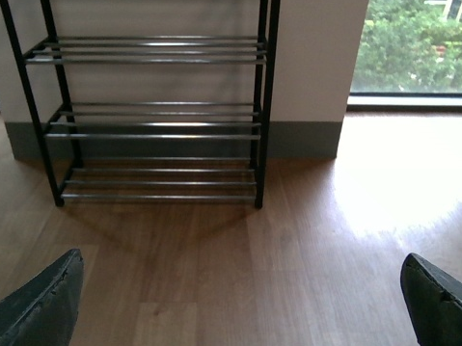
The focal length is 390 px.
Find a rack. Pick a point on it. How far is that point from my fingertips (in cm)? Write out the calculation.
Where the fingertips would meet: pixel (241, 263), depth ≈ 10.0 cm
Rack: pixel (174, 182), depth ≈ 99.8 cm
Forward = object depth - fingertip depth = 99.8 - 10.0 = 89.8 cm
Right of the fingertips ≈ -10.5 cm
Down from the fingertips ≈ -0.8 cm
Total distance = √(forward² + right² + down²) = √(89.8² + (-10.5)² + (-0.8)²) = 90.4 cm
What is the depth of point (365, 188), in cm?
96.6
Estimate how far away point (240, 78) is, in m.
1.02
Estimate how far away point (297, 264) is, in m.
0.76
